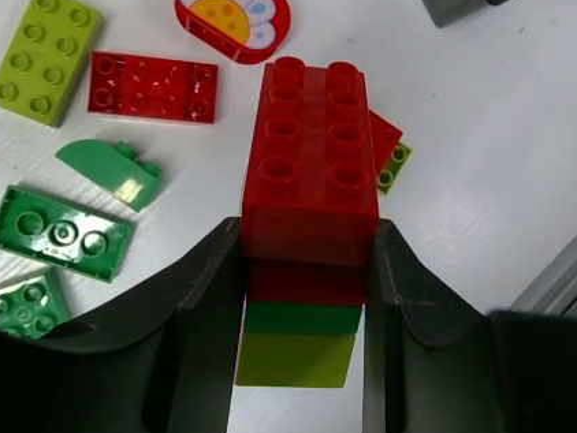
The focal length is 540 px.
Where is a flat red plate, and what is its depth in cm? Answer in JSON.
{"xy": [151, 88], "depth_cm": 27.5}
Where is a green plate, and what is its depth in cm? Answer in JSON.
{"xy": [59, 231], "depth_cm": 27.5}
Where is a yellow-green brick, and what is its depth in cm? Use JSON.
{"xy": [44, 53], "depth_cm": 26.3}
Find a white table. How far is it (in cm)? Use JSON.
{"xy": [533, 115], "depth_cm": 34.9}
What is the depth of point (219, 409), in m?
0.116
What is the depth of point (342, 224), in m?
0.125
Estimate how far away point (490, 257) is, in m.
0.341
